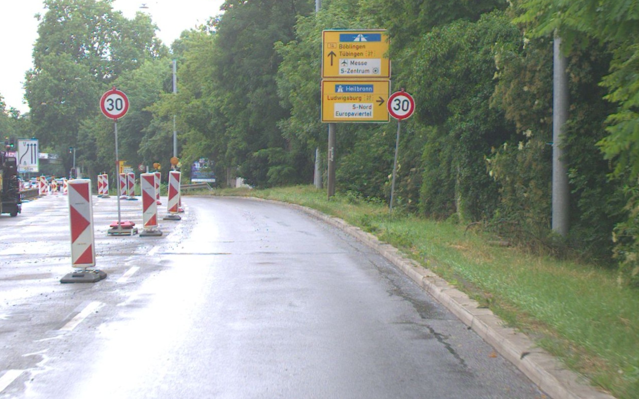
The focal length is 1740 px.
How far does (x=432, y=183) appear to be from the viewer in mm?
52727

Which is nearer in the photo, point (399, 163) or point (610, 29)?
point (610, 29)

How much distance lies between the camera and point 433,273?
21.0m

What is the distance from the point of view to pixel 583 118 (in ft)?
104

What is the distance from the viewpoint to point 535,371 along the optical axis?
12196 mm

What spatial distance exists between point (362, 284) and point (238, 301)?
2.70 m

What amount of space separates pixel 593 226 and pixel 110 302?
51.9 ft

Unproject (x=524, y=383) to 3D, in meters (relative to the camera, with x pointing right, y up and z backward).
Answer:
(1.37, -1.22, -11.64)

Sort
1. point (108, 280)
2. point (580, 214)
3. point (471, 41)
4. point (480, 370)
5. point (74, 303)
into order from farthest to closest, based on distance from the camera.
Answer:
1. point (471, 41)
2. point (580, 214)
3. point (108, 280)
4. point (74, 303)
5. point (480, 370)

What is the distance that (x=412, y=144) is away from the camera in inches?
2149

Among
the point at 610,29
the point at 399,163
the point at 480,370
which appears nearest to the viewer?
the point at 480,370

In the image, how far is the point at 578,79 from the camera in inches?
1256

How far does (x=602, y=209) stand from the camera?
3167 centimetres

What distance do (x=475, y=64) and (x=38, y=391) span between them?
25839 mm

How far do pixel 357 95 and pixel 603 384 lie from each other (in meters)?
46.5

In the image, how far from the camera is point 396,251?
2687cm

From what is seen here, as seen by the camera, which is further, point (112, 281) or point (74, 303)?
point (112, 281)

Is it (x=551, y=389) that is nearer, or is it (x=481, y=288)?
(x=551, y=389)

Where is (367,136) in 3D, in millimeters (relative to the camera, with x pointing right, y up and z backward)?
(1850, 2428, -67613)

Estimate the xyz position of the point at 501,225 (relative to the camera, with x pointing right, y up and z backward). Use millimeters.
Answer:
(3274, -463, -31348)

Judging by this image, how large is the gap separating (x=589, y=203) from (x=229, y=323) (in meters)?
18.2

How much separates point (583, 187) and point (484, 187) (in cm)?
604

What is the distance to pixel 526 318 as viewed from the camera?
1448 centimetres
